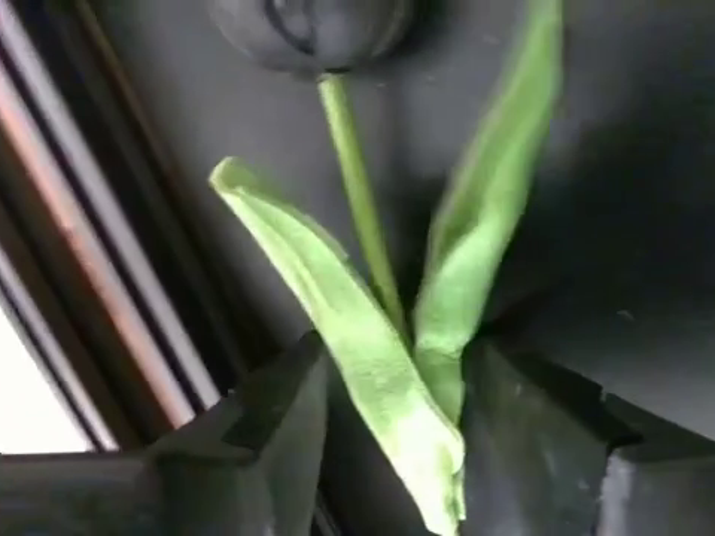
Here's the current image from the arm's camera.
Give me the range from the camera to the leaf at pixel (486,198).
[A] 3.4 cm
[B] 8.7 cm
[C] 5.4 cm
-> [B] 8.7 cm
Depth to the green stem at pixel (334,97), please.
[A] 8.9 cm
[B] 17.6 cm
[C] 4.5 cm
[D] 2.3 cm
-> [A] 8.9 cm
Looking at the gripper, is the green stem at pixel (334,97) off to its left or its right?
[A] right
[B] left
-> [B] left
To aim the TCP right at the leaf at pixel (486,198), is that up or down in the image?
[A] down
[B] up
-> [B] up
